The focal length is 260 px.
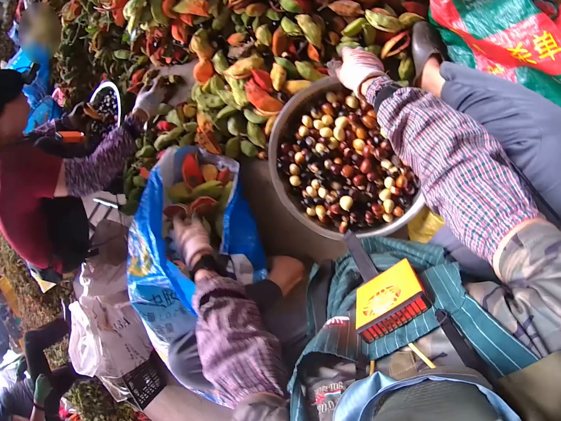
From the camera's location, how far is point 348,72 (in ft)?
1.293

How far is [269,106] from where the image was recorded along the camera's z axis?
0.542m

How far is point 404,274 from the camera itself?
11.39 inches

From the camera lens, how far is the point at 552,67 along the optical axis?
209 millimetres

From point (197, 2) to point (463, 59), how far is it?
650 mm

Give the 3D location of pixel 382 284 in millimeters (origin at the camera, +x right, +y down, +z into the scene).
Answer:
(127, 96, 305)

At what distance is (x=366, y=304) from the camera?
0.954 feet

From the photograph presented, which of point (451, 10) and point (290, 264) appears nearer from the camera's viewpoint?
point (451, 10)

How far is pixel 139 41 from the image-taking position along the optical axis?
2.018 ft

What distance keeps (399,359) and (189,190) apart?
56.9 centimetres

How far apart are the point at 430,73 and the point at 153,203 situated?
2.184 feet

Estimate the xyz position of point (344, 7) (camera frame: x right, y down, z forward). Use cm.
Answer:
(11.6, -45.2, 43.7)

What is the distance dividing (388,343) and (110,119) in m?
0.986

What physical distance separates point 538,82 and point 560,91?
53mm

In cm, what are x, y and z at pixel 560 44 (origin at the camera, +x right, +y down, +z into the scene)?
(45.7, -29.2, 16.6)

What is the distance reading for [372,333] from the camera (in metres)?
0.247

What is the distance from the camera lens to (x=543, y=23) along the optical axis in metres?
0.173

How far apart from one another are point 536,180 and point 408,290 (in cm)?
21.4

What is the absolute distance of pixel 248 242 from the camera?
57.6 cm
